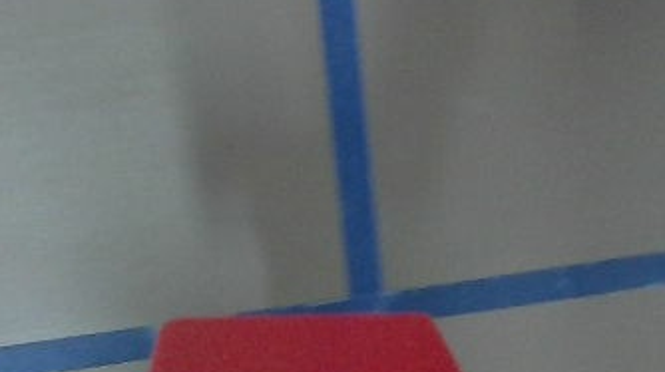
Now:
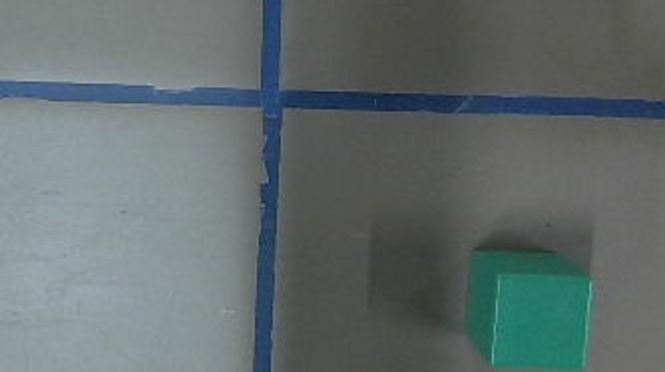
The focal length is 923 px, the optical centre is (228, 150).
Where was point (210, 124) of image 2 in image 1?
hidden
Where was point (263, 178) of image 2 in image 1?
out of view
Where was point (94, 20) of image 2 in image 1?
[84, 205]
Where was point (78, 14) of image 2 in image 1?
[52, 201]
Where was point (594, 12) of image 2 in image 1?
out of view
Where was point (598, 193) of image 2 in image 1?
out of view
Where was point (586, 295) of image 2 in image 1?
out of view
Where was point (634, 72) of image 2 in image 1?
out of view
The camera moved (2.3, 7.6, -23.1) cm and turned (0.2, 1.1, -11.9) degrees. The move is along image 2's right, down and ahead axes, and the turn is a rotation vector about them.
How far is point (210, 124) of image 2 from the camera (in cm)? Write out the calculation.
In image 1: hidden, so can't triangulate
Depth by eye ≈ 49.4 cm
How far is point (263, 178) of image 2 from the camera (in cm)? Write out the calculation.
In image 1: out of view, so can't triangulate
Depth by eye ≈ 49.8 cm
